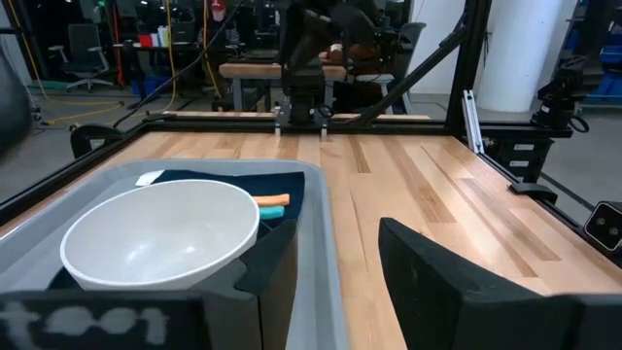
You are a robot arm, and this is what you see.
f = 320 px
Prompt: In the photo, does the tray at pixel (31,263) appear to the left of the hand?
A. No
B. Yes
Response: B

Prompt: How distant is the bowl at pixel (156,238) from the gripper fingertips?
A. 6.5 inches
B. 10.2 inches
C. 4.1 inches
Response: B

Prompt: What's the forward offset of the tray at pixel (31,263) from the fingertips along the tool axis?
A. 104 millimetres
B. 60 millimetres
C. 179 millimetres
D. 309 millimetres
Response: C

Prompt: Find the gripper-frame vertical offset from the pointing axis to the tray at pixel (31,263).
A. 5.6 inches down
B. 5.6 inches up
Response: A

